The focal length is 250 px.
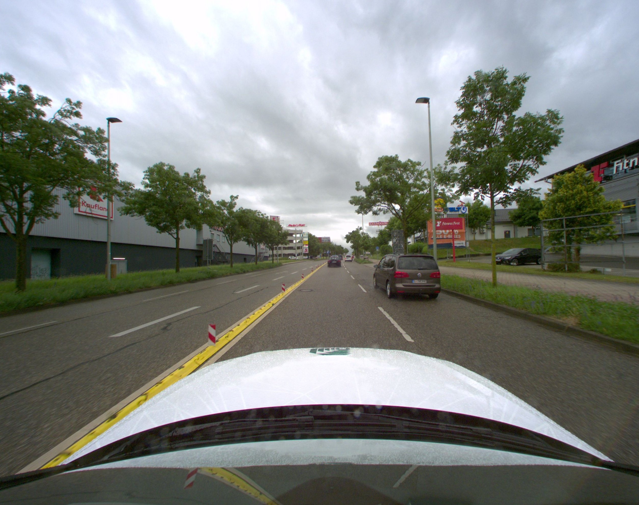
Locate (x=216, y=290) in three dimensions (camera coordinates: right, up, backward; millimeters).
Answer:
(-5208, -1926, -12672)

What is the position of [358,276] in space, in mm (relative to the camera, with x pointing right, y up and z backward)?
(2874, -1750, -18074)

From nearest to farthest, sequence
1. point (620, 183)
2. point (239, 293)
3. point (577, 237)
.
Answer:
point (239, 293)
point (577, 237)
point (620, 183)

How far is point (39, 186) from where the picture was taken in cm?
1097

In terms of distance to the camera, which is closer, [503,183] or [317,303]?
[317,303]

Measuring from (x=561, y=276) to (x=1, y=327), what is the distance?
21.0 meters

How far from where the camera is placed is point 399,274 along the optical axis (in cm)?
775

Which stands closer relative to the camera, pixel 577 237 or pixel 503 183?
pixel 503 183

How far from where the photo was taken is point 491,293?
25.0 feet

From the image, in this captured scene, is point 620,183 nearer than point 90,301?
No

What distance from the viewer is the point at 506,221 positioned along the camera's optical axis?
1803 inches

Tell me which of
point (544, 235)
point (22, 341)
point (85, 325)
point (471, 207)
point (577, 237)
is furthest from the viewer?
point (471, 207)

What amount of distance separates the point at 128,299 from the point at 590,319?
15187mm

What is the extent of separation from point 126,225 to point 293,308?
1310 inches

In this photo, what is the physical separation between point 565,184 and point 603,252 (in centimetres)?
1895

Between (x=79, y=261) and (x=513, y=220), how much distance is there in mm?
64324

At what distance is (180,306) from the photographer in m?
8.44

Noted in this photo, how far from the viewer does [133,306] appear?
9.18 m

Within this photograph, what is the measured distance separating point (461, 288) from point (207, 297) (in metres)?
10.1

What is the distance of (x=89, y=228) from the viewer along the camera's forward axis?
86.3ft

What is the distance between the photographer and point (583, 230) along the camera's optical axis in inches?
508

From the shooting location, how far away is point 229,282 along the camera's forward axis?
17034 millimetres

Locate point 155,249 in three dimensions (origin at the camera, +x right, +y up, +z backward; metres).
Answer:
(-23.41, 0.46, -35.98)
